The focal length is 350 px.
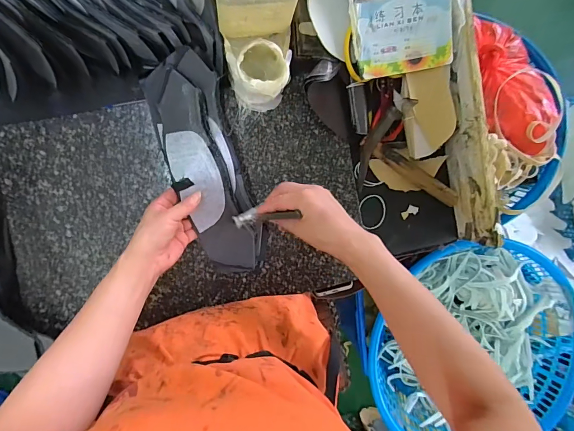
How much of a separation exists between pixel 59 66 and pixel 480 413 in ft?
2.07

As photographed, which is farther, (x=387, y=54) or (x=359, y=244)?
(x=387, y=54)

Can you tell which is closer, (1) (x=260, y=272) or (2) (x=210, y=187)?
(2) (x=210, y=187)

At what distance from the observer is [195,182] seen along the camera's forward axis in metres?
0.46

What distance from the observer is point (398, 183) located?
594mm

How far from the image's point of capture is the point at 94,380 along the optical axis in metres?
0.34

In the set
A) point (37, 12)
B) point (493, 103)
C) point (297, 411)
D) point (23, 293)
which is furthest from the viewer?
point (493, 103)

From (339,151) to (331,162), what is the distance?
0.02m

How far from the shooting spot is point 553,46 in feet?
4.97

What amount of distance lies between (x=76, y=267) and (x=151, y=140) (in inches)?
8.70

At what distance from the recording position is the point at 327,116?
0.54 meters

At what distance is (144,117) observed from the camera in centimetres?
50.0

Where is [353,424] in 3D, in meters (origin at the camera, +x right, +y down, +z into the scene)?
(0.244, 0.781, 1.381)

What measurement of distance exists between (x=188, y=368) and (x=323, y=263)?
0.31 metres

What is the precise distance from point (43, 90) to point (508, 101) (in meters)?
0.83

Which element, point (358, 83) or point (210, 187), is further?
point (358, 83)

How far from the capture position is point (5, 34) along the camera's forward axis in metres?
0.40

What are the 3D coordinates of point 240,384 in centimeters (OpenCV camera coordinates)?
(-3.5, 12.2, 26.0)

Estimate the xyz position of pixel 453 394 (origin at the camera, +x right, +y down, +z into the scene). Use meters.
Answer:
(0.158, 0.169, 0.355)

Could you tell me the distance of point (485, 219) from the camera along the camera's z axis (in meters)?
0.56

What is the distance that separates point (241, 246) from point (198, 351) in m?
0.18

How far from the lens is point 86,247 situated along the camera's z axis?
0.51m

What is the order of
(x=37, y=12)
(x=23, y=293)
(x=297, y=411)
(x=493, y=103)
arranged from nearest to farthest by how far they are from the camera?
(x=297, y=411), (x=37, y=12), (x=23, y=293), (x=493, y=103)
